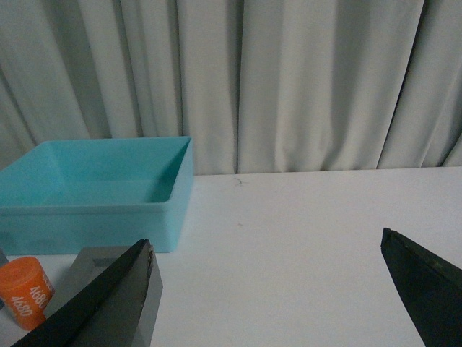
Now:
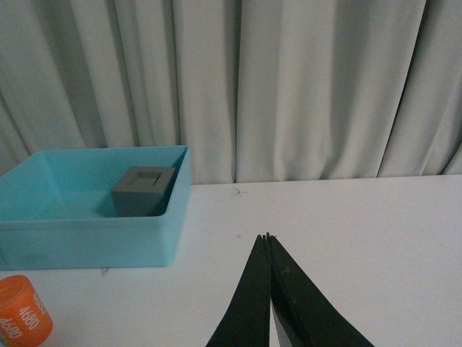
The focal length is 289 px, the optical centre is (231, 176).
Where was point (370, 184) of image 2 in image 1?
[371, 175]
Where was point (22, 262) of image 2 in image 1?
[30, 247]
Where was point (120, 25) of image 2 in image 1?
[125, 17]
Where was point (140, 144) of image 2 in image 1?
[144, 135]
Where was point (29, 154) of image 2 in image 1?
[35, 144]
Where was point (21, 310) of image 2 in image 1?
[31, 289]
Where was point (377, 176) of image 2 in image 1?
[377, 167]
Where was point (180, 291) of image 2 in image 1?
[183, 276]
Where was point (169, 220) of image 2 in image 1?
[172, 206]
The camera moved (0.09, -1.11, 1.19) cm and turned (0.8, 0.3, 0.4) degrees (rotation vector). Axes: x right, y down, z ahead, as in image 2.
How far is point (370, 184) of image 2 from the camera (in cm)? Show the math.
Match in image 1: (371, 175)
Lens distortion: small
Without the rotation = (371, 175) rotated by (-0.8, -0.3, -0.4) degrees = (369, 178)
Shift in y = 178 - 184 = -6 px, too small to triangulate
Estimated depth ≈ 63.5 cm
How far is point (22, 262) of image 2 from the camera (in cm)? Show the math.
Match in image 1: (30, 247)
Lens distortion: small
Without the rotation = (30, 247) rotated by (-0.8, -0.3, -0.4) degrees = (28, 253)
Shift in y = 253 - 262 = -9 px, too small to triangulate
Estimated depth ≈ 43.5 cm
